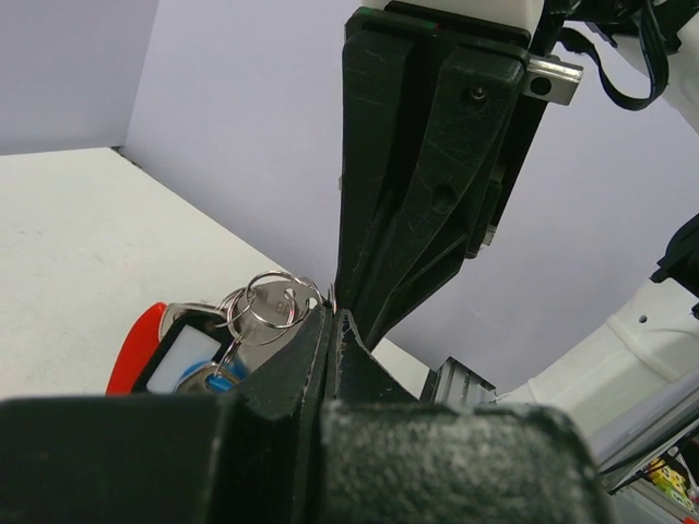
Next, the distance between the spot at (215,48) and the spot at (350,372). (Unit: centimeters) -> 77.2 centimeters
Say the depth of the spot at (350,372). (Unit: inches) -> 3.5 inches
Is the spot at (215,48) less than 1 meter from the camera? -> Yes
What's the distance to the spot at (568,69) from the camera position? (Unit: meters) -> 0.131 meters
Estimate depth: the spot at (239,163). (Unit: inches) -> 30.3 inches
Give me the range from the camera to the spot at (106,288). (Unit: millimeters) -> 513 millimeters
